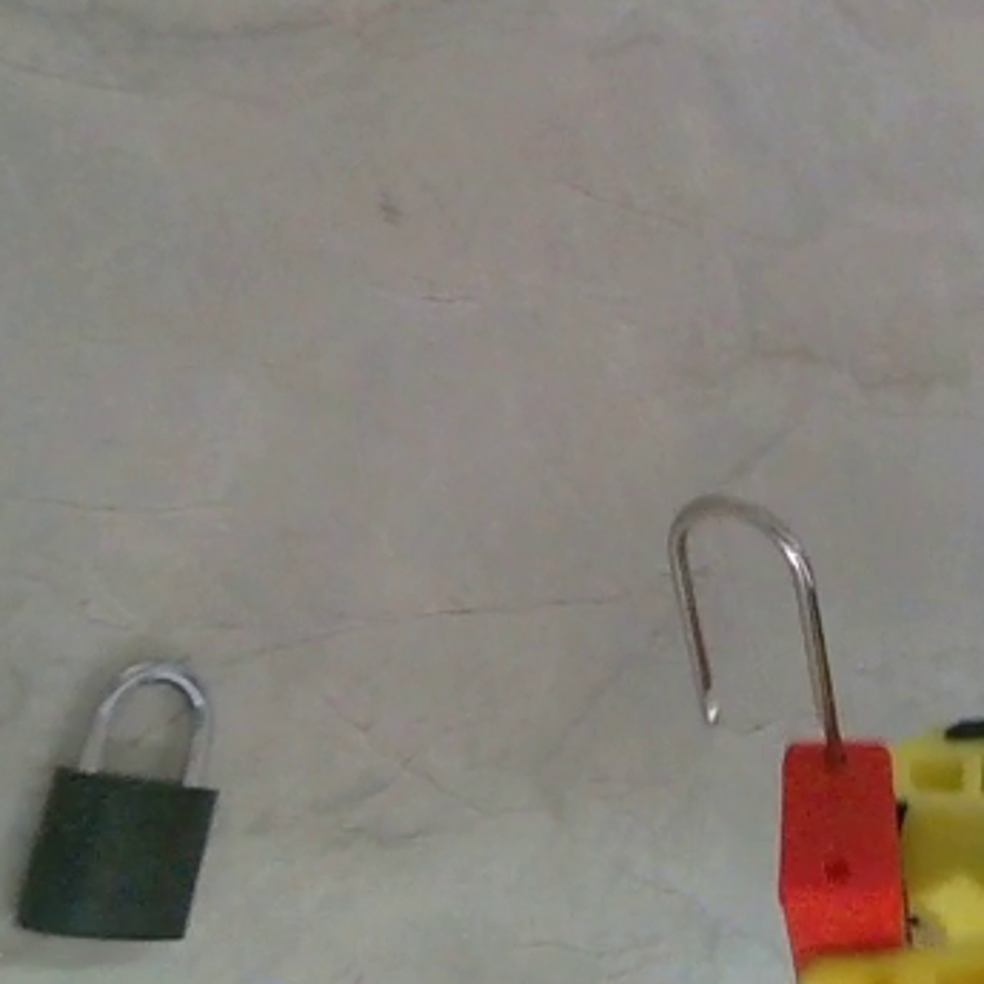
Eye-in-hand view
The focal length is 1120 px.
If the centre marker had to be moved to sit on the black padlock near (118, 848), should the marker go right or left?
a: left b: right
a

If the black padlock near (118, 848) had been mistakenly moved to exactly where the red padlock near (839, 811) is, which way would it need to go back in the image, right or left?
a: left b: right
a

